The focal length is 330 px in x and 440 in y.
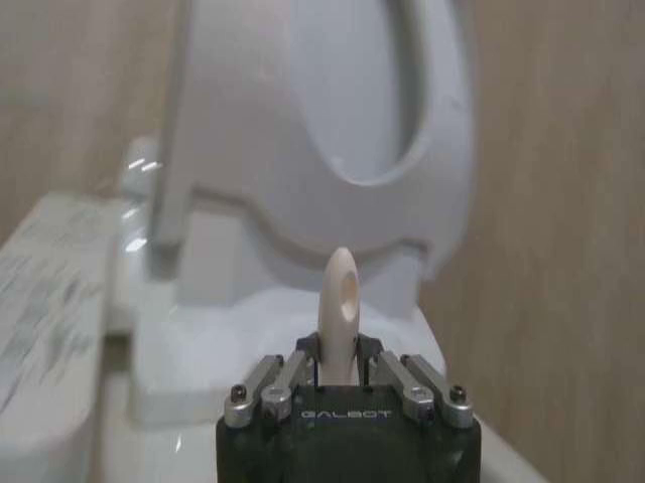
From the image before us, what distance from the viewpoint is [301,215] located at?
343 millimetres

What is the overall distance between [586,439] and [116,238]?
2.366ft

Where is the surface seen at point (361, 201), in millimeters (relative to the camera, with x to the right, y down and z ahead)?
(42, -38, 373)

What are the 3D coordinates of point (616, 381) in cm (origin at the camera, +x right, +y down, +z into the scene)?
(47.1, 16.4, 51.9)

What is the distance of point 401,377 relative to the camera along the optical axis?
13.7 centimetres

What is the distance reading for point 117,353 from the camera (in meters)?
0.294

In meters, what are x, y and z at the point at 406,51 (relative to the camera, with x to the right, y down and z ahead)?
(0.112, -0.198, 0.441)

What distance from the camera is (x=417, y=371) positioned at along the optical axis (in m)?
0.150

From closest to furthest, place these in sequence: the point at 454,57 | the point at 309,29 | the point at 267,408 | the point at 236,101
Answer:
the point at 267,408 < the point at 236,101 < the point at 309,29 < the point at 454,57

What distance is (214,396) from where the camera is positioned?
10.65 inches

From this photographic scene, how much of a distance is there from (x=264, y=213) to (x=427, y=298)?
62.9cm

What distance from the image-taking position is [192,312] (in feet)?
1.014

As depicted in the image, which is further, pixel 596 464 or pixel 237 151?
pixel 596 464

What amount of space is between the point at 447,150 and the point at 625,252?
36.2 centimetres

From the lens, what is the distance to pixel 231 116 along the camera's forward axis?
29.1cm

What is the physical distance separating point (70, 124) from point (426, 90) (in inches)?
20.87

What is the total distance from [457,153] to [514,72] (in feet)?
1.409

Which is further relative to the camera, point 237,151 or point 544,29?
point 544,29

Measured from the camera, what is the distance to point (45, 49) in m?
0.478

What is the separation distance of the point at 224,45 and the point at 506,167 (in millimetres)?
651

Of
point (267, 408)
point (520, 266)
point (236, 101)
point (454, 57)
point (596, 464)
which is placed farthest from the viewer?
point (520, 266)

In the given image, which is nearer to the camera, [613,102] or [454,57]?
[454,57]

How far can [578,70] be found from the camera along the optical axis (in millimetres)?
618
